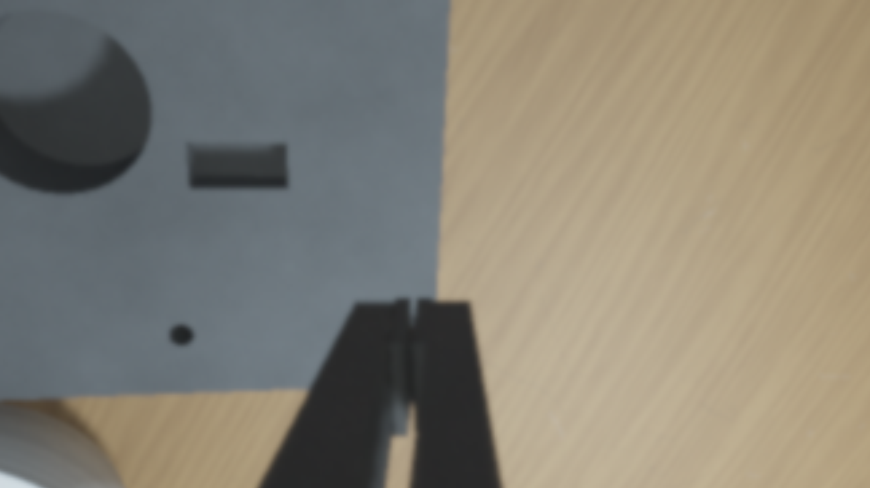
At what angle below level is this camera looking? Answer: Around 66°
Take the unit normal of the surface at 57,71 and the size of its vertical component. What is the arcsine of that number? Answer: Around 90°
